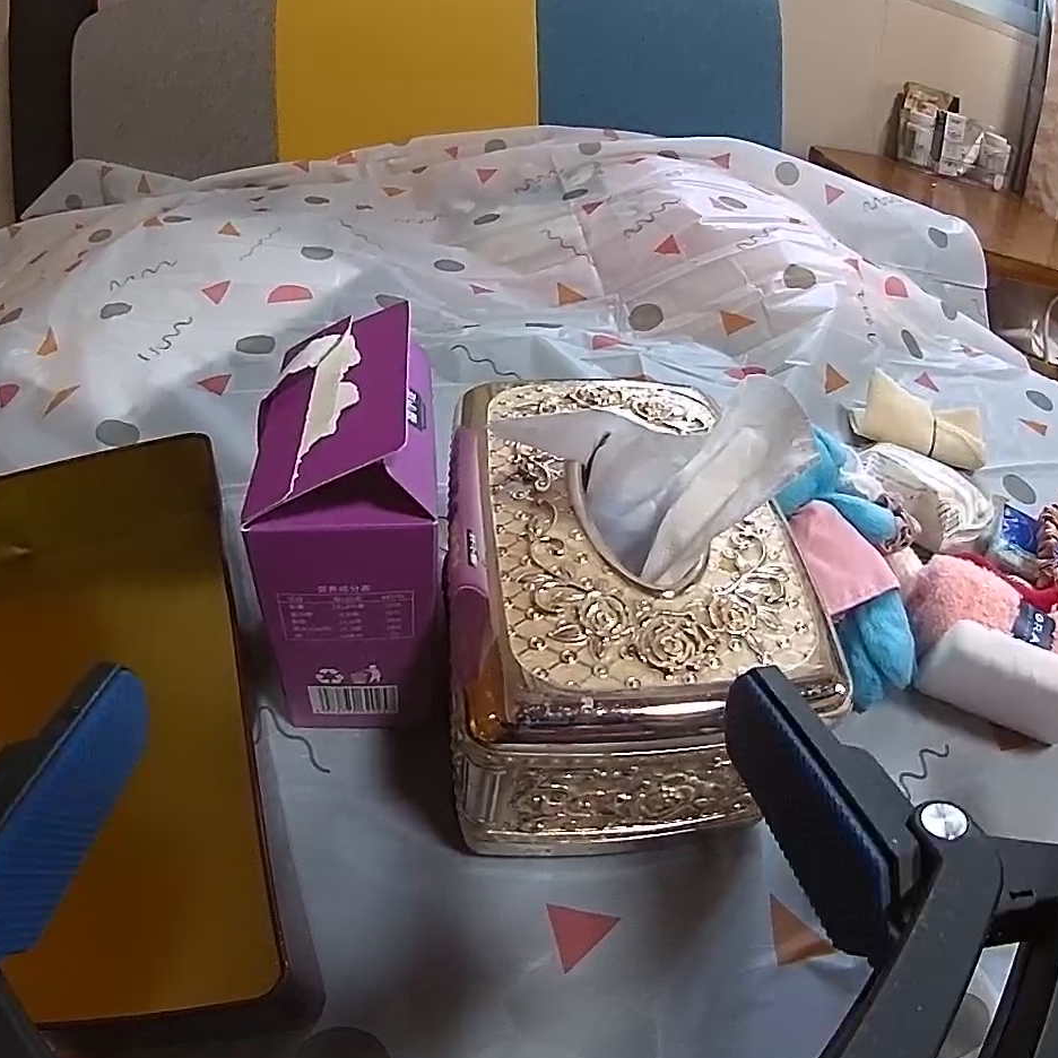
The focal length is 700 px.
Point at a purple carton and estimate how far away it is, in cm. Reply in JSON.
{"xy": [341, 502], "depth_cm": 20.7}
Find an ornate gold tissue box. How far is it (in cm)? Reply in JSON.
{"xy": [593, 681], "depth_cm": 17.7}
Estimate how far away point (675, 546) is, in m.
0.203
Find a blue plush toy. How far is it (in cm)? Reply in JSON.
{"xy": [876, 640], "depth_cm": 25.6}
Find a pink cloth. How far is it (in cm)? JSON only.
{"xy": [850, 573], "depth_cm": 27.9}
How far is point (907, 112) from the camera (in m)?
1.021
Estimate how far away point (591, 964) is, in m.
0.189
